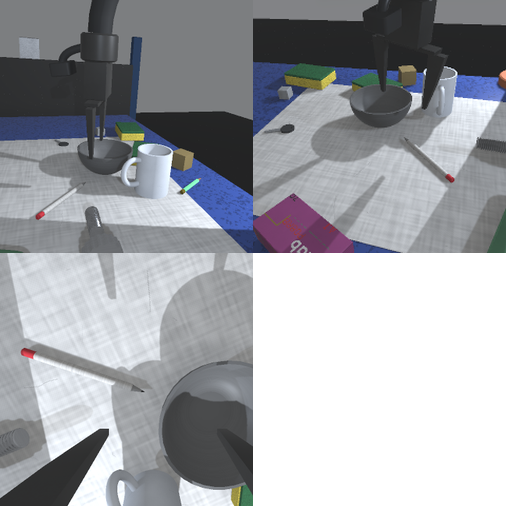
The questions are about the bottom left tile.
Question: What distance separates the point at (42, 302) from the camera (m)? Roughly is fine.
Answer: 0.21 meters

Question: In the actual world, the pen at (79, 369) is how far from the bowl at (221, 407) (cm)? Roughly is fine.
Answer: 16 centimeters

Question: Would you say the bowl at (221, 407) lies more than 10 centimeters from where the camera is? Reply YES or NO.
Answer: YES

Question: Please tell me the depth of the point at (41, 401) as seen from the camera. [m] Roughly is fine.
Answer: 0.22 meters

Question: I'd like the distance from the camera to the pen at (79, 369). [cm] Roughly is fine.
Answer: 21 centimeters

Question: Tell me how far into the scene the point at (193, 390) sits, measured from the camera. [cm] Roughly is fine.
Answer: 20 centimeters

